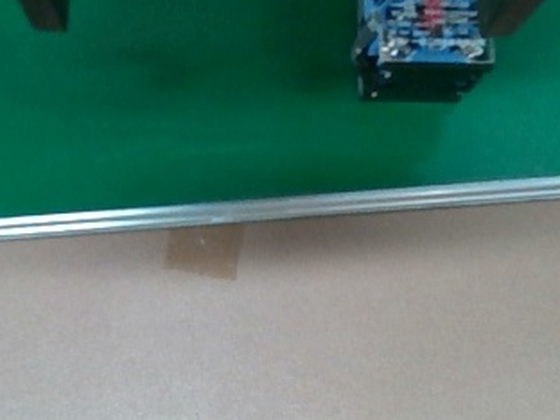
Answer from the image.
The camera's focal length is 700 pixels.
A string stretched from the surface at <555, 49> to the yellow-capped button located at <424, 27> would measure 0.063 metres.
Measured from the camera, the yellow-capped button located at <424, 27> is 0.199 metres away.
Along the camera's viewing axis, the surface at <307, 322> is 0.279 metres out.
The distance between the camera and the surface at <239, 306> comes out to 0.277 metres.
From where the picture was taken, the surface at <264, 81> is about 0.223 metres away.
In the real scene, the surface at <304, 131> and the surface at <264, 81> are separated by 0.020 metres, point to point.
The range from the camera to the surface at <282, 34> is 0.227 metres.
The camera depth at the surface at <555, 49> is 0.237 metres.
